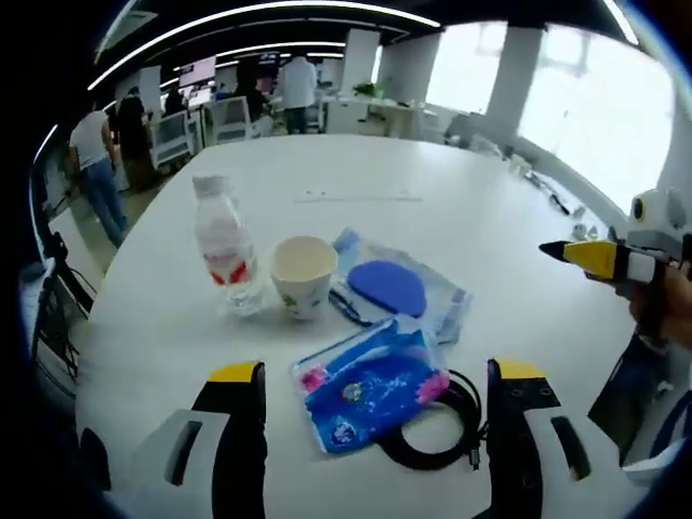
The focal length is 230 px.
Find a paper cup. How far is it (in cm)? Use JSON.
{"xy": [304, 264], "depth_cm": 22.4}
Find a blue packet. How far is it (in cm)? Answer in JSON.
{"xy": [366, 384], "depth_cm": 19.3}
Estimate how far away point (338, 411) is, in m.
0.179
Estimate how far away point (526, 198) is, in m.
0.715
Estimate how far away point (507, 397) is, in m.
0.069
